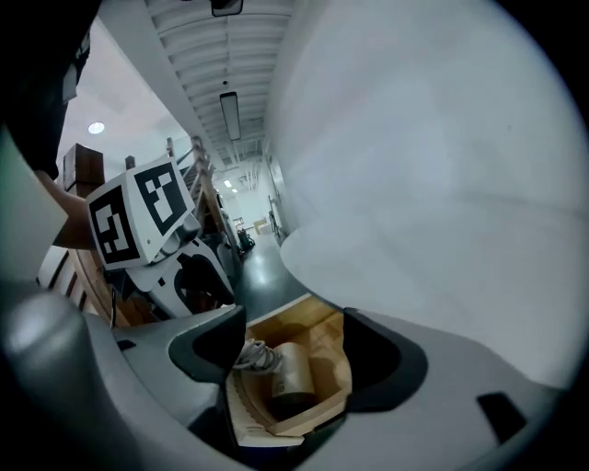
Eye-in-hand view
i need the depth for pixel (297,147)
Answer in meters. 1.44 m.
What's the depth of pixel (246,212) in this frame, in meters? 4.58 m.
the depth at pixel (270,163), in meters? 2.90 m.
What is the Euclidean distance between pixel (388,193) and pixel (390,161), in meters? 0.17 m.
